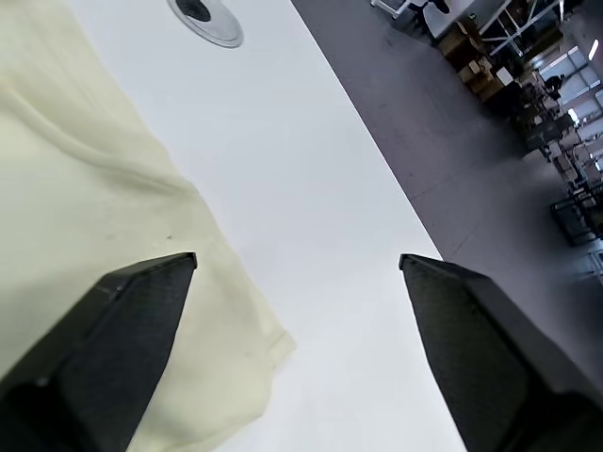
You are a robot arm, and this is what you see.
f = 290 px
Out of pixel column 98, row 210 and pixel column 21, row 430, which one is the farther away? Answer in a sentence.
Of pixel column 98, row 210 and pixel column 21, row 430, the one farther from the camera is pixel column 98, row 210.
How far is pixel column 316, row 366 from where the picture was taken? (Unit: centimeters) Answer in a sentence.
Along the camera's viewing axis, pixel column 316, row 366 is 16.7 centimeters out.
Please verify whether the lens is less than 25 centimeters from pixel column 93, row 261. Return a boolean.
True
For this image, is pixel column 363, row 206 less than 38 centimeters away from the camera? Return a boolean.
True
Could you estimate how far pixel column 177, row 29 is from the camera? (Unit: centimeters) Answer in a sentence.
Judging by eye, pixel column 177, row 29 is 20.7 centimeters from the camera.
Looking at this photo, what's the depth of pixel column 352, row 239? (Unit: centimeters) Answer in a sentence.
From the lens, pixel column 352, row 239 is about 22.7 centimeters away.
